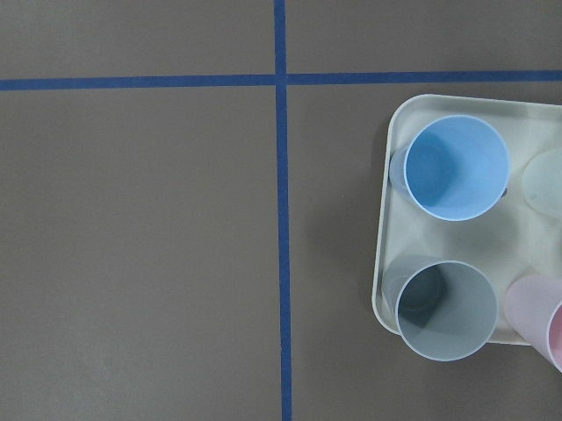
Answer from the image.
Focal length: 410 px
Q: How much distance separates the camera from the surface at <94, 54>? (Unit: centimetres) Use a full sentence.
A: The camera is separated from the surface at <94, 54> by 37.0 centimetres.
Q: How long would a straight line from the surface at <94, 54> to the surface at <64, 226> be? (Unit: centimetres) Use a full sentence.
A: distance from the surface at <94, 54> to the surface at <64, 226> is roughly 16.1 centimetres
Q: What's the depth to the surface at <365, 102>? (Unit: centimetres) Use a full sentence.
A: Seen from the camera, the surface at <365, 102> lies at a depth of 37.4 centimetres.
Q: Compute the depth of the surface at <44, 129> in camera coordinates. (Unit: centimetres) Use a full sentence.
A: The surface at <44, 129> is at a depth of 37.5 centimetres.
